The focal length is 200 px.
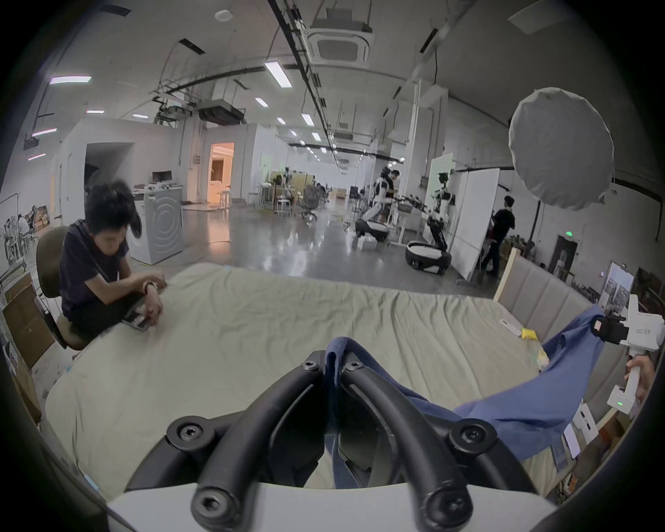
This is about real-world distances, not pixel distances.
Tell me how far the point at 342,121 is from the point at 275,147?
269.7 centimetres

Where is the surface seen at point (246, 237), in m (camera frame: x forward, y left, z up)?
(3.255, 1.530, 0.523)

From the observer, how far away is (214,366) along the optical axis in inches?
17.35

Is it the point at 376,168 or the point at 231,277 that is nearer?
the point at 231,277

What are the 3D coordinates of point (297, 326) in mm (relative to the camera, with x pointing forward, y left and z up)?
(675, 124, -210)

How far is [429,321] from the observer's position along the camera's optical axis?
0.80 meters

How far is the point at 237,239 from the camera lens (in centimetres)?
310.9

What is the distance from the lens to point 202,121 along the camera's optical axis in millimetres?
4746

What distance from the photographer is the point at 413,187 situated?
516.9 centimetres

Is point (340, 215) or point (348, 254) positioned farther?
point (340, 215)

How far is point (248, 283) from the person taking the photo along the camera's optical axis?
0.89 m

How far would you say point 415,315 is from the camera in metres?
0.83

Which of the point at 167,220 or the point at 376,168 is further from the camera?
the point at 376,168

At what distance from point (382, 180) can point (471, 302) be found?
130.15 inches

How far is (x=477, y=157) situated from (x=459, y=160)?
0.86m

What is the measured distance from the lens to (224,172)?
6.00 metres

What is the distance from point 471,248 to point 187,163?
807.1 centimetres

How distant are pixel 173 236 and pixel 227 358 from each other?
2.29m

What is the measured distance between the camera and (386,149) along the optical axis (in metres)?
6.11

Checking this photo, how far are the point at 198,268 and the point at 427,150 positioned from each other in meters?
6.29

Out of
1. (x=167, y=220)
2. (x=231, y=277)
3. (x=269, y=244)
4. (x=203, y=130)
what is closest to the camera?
(x=231, y=277)

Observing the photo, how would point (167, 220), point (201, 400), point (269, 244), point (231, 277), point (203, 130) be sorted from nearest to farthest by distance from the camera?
point (201, 400)
point (231, 277)
point (167, 220)
point (269, 244)
point (203, 130)

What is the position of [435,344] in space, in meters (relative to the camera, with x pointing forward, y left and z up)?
(0.659, -0.395, -0.299)
